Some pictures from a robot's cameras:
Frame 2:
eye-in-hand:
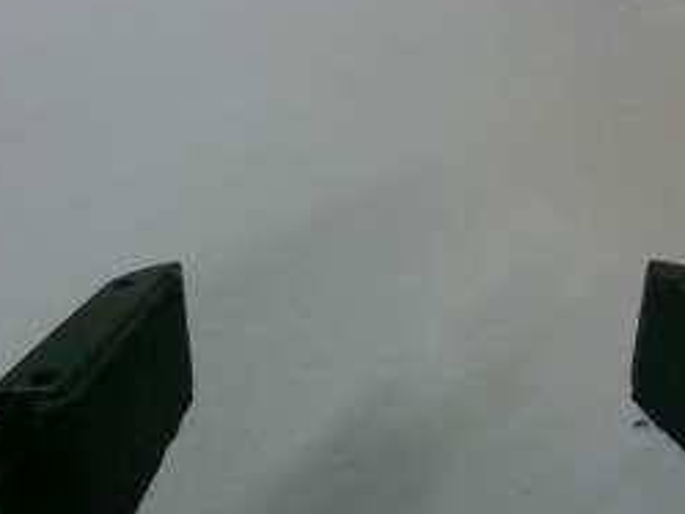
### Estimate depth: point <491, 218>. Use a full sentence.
Point <491, 218> has a depth from the camera of 174mm.

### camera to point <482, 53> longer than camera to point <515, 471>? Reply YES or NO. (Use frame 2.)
YES.

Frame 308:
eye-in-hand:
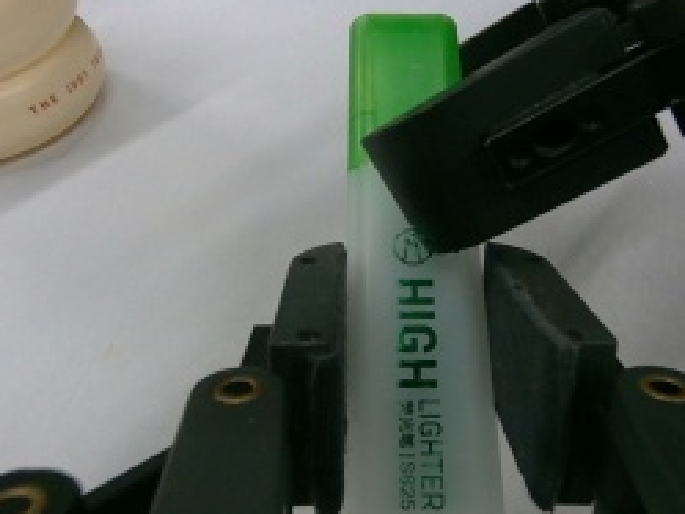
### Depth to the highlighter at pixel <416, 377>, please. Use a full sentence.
Along the camera's viewing axis, the highlighter at pixel <416, 377> is 82mm out.

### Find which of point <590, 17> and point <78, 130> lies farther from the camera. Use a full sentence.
In this photo, of point <590, 17> and point <78, 130>, the more distant one is point <78, 130>.

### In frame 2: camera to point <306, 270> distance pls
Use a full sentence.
The camera depth at point <306, 270> is 166mm.

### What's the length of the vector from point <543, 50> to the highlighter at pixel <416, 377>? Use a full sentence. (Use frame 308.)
A string stretched from point <543, 50> to the highlighter at pixel <416, 377> would measure 48mm.

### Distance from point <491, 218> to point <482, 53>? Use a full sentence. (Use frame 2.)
The segment joining point <482, 53> and point <491, 218> has a length of 77mm.

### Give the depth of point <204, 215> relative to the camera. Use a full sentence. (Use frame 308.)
The distance between the lens and point <204, 215> is 226mm.

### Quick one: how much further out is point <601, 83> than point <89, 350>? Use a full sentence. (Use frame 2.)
Subtracting the depth of point <89, 350> from that of point <601, 83> gives 134mm.

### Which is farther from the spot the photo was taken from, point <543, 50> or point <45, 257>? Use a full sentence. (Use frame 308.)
For point <543, 50> versus point <45, 257>, the deeper object is point <45, 257>.

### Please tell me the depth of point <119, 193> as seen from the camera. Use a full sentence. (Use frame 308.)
Seen from the camera, point <119, 193> lies at a depth of 236mm.

